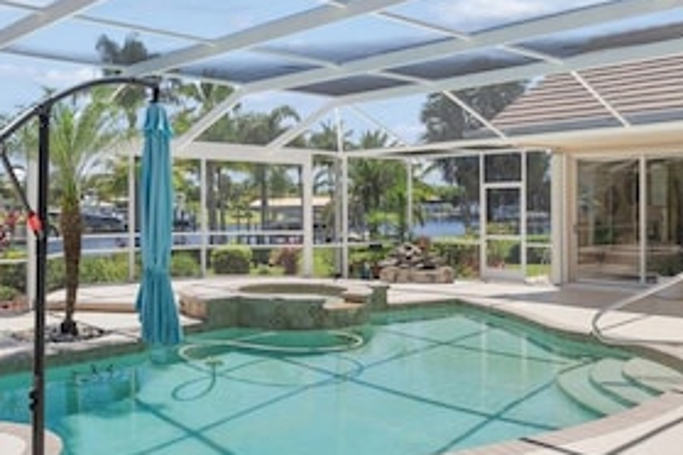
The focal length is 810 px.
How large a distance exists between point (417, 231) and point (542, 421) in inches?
499

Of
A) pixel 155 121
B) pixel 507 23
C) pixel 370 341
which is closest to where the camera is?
pixel 155 121

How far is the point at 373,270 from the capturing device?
18685mm

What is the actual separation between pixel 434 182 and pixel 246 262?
5084mm

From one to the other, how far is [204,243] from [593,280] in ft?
26.6

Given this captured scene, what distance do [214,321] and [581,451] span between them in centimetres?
788

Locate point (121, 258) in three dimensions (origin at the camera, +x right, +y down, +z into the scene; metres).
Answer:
(-4.67, 0.65, 16.65)

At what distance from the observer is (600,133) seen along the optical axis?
1548 centimetres

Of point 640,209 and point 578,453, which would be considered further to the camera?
point 640,209

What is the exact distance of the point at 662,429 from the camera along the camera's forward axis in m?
6.34

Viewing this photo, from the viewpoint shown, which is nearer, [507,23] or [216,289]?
[507,23]

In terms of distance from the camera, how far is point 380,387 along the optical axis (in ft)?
28.9

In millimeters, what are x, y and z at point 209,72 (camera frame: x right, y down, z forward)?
(-2123, -2468, 12734)

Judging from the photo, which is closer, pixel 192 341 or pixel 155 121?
pixel 155 121

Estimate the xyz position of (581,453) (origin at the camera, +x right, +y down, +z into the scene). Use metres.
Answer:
(1.56, 1.50, 5.63)

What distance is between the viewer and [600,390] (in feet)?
29.1

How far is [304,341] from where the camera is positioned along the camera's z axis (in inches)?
470

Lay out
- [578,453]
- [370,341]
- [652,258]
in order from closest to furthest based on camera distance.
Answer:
[578,453], [370,341], [652,258]

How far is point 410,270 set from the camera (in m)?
17.6

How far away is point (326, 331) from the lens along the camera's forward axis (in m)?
12.6

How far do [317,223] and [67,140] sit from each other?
9876mm

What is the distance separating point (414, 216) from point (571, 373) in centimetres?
1081

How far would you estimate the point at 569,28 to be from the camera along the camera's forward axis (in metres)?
9.48
